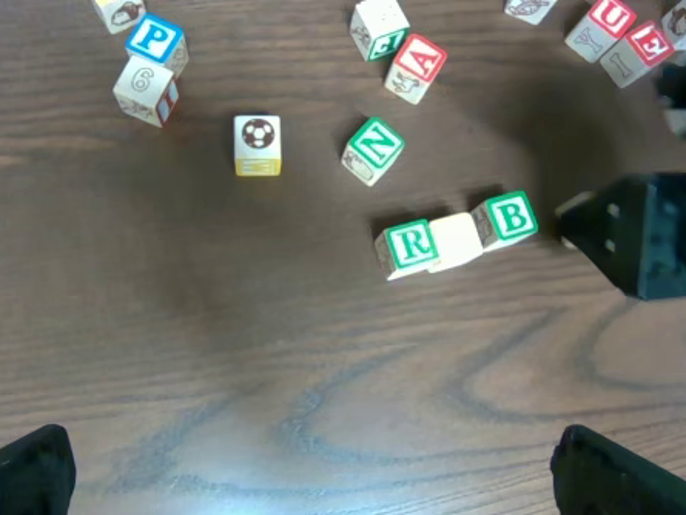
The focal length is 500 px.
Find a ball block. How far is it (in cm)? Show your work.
Location: (145, 91)
Edges: (119, 79), (175, 104)
Size in the image = √((175 − 119)² + (104 − 79)²) = 61 px
True size ≈ 3.8 cm
Depth = focal length × true size ÷ size in the image = 500 × 3.8 ÷ 61 = 31.1 cm
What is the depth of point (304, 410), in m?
0.324
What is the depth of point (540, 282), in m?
0.357
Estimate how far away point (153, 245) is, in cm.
33.5
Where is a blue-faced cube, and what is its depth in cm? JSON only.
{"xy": [156, 43], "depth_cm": 32.9}
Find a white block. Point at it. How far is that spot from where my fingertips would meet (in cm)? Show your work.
Where the fingertips would meet: pixel (304, 455), depth ≈ 9.5 cm
White block: pixel (453, 228), depth ≈ 32.6 cm
Forward = object depth − fingertip depth = 32.6 − 9.5 = 23.1 cm
Right of the fingertips ≈ 9.5 cm
Down from the fingertips ≈ -6.6 cm
Straight-line distance = √(forward² + right² + down²) = √(23.1² + 9.5² + (-6.6)²) = 25.8 cm
